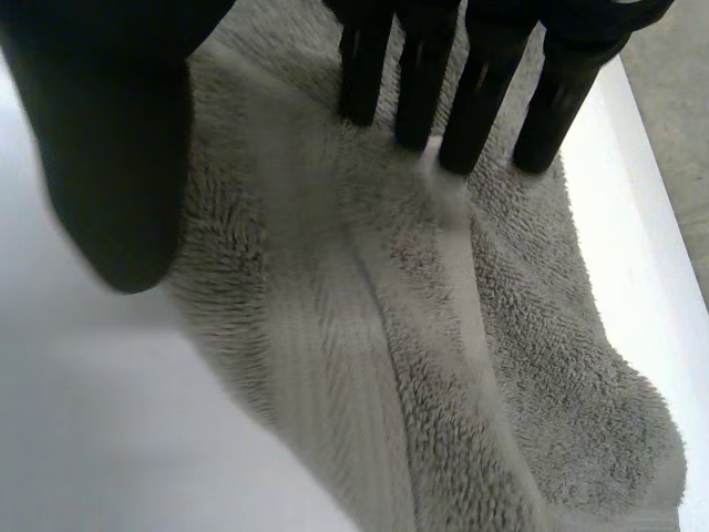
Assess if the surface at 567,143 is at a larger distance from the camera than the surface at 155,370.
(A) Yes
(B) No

(A)

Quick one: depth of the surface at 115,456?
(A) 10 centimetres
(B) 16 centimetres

(A)

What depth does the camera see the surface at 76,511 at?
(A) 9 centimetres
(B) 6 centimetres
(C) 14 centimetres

(A)

